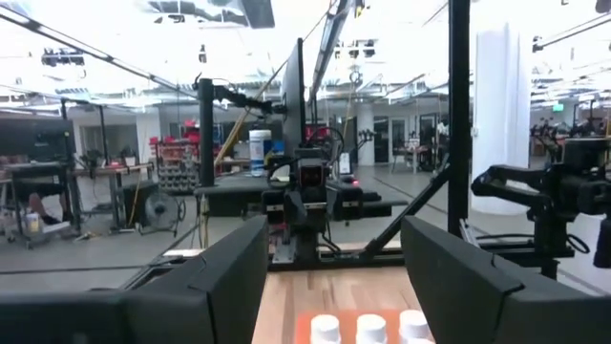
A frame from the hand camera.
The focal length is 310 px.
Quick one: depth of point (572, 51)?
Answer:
Around 4226 millimeters.
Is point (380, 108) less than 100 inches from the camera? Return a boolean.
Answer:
False
